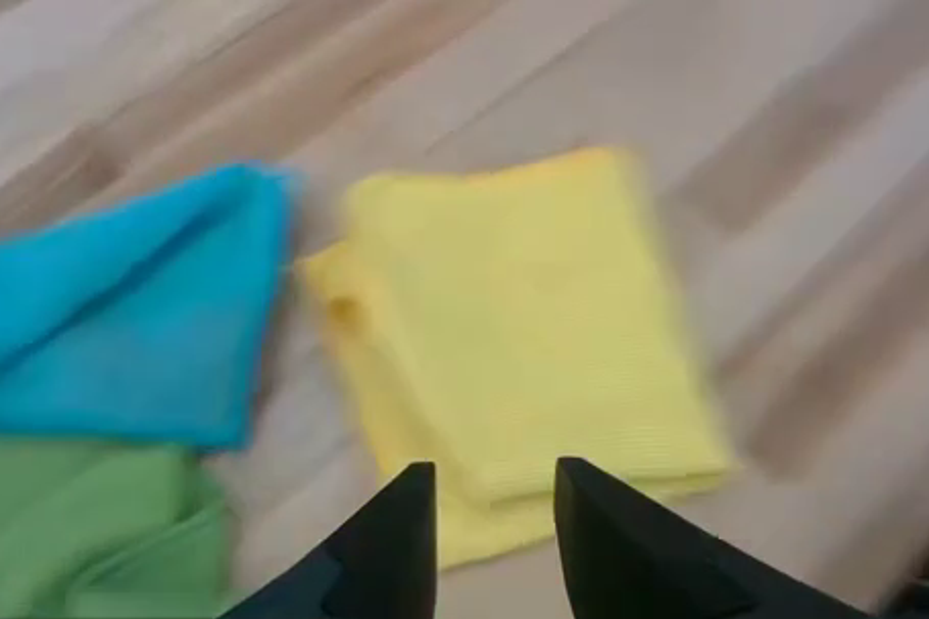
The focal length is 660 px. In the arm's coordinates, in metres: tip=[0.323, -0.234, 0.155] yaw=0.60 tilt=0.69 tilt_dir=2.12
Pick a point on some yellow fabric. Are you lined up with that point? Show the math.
Yellow fabric: pixel (495, 282)
Where the gripper would land, going straight down: (441, 558)
Gap right in the picture ≈ 0.023 m
Gap up in the picture ≈ 0.112 m
Picture right, in the arm's axes = (cos(yaw), sin(yaw)) = (cos(0.60), sin(0.60)) = (0.825, 0.565)
Picture up, in the arm's axes = (-sin(yaw), cos(yaw)) = (-0.565, 0.825)
Move = gap right * picture right + gap up * picture up = 0.023 * (0.825, 0.565) + 0.112 * (-0.565, 0.825) = (-0.044, 0.105) m
Goal = tip + move = (0.323, -0.234) + (-0.044, 0.105) = (0.279, -0.129) m
Distance to move = sqrt((-0.044)^2 + 0.105^2) = 0.114 m
Lined up (within 0.02 m)? 0.114 >= 0.02, so no
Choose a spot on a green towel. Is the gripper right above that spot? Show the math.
Green towel: pixel (72, 528)
Where the gripper would land, going straight down: (441, 558)
Gap right in the picture ≈ -0.137 m
Gap up in the picture ≈ 0.009 m
Picture right, in the arm's axes = (cos(yaw), sin(yaw)) = (cos(0.60), sin(0.60)) = (0.825, 0.565)
Picture up, in the arm's axes = (-sin(yaw), cos(yaw)) = (-0.565, 0.825)
Move = gap right * picture right + gap up * picture up = -0.137 * (0.825, 0.565) + 0.009 * (-0.565, 0.825) = (-0.118, -0.070) m
Goal = tip + move = (0.323, -0.234) + (-0.118, -0.070) = (0.205, -0.304) m
Distance to move = sqrt((-0.118)^2 + (-0.070)^2) = 0.137 m
Lined up (within 0.02 m)? 0.137 >= 0.02, so no
